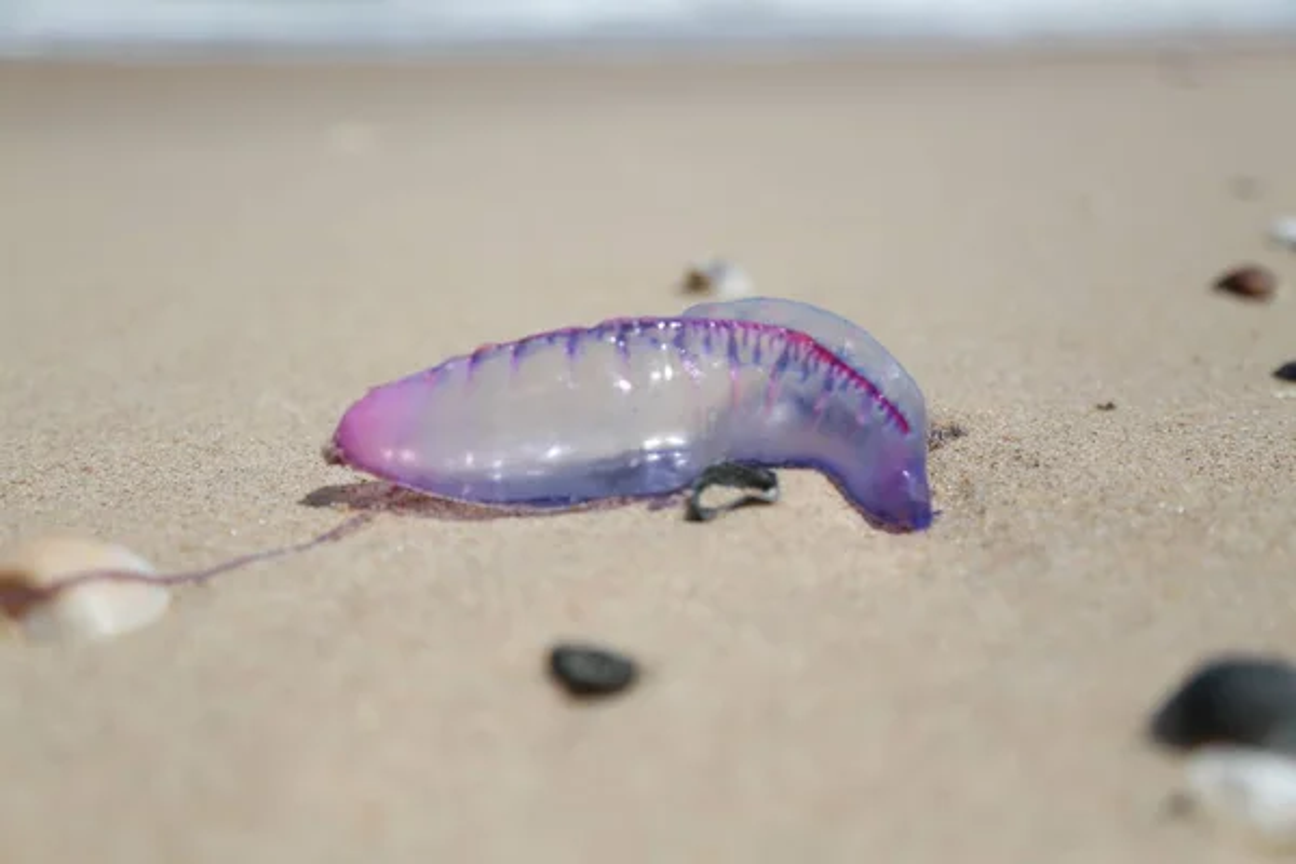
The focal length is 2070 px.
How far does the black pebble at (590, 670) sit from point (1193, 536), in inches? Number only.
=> 5.8
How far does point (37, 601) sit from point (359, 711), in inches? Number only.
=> 2.9
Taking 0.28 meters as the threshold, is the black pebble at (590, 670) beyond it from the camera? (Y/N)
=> Y
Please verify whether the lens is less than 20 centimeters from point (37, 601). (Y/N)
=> N
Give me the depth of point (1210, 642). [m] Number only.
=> 0.413
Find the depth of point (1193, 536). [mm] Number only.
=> 460
